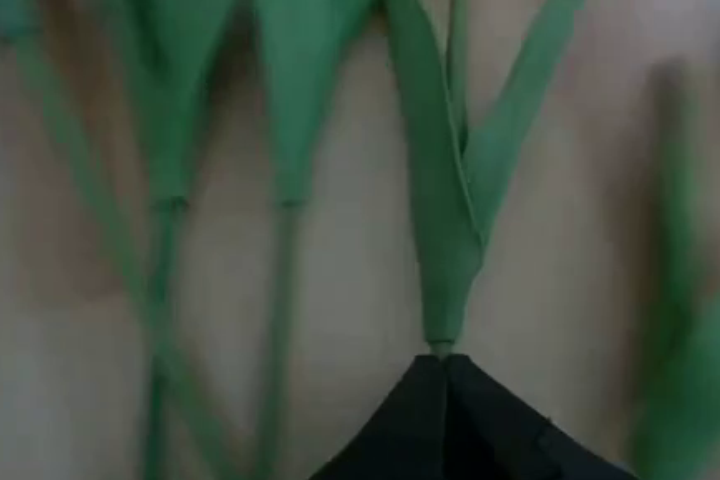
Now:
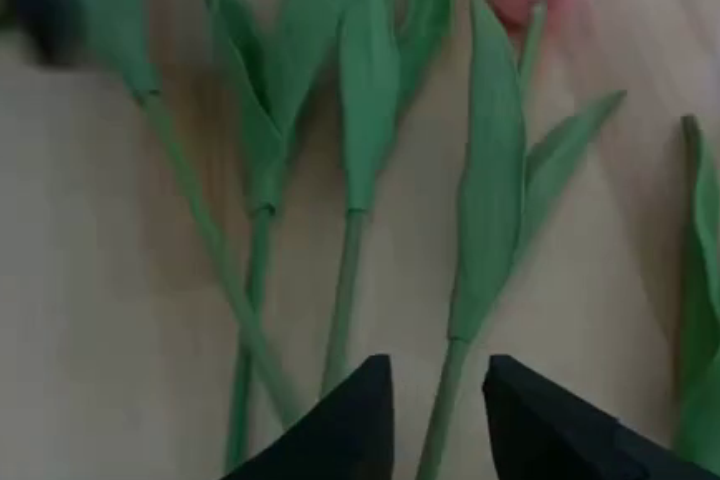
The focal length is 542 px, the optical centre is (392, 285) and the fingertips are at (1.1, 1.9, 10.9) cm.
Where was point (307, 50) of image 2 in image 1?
out of view
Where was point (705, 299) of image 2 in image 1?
[669, 285]
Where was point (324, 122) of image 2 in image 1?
[244, 74]
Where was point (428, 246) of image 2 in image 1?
[374, 235]
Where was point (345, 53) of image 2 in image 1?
out of view
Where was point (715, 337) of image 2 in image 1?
[679, 328]
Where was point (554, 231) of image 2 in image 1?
[515, 206]
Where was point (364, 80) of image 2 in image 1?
[284, 38]
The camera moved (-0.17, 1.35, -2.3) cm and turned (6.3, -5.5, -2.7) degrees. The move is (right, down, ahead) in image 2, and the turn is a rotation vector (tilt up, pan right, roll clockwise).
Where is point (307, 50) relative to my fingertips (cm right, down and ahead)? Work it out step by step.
In image 1: out of view, so can't triangulate
Depth ≈ 15.1 cm
Right of the camera = (x − centre x) × depth / focal length = (307 − 392) × 15.1 / 542 = -2.4 cm
Down from the camera = (y − centre y) × depth / focal length = (50 − 285) × 15.1 / 542 = -6.5 cm
From the fingertips = (right, down, depth) − fingertips = (-2.4, -6.5, 15.1) − (1.1, 1.9, 10.9) = (-3.5, -8.4, 4.2) cm
Is that point where the fingertips would close? no
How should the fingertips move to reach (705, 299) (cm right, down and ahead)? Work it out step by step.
In image 1: (669, 285)
Lens distortion: small
Corrected for the turn = (669, 285) rotated by (-6.3, 5.5, 2.7) degrees = (739, 362)
Shift in y = 362 − 299 = 63 px
Pixels from centre = 362 − 285 = 77 px
Depth = (focal length × move down − pixels from centre × move ahead) / shift = (542 × 1.35 − 77 × (-2.3)) / 63 = (731.7 − (-177.1)) / 63 = 908.8 / 63 = 14.4 cm
Right of the camera = (x − centre x) × depth / focal length = (705 − 392) × 14.4 / 542 = 8.3 cm
Down from the camera = (y − centre y) × depth / focal length = (299 − 285) × 14.4 / 542 = 0.4 cm
From the fingertips = (right, down, depth) − fingertips = (8.3, 0.4, 14.4) − (1.1, 1.9, 10.9) = (7.2, -1.5, 3.5) cm
Is that point where the fingertips would close? no
